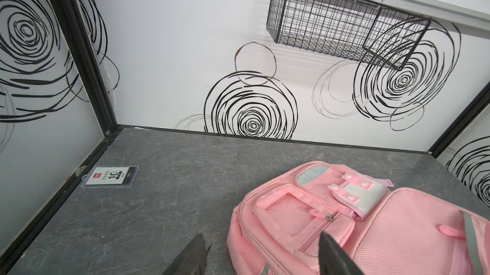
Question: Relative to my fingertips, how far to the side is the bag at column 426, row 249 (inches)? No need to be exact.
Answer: 9 inches right

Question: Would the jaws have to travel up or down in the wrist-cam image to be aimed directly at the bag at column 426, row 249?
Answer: down

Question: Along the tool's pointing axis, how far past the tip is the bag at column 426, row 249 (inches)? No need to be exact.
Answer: 4 inches

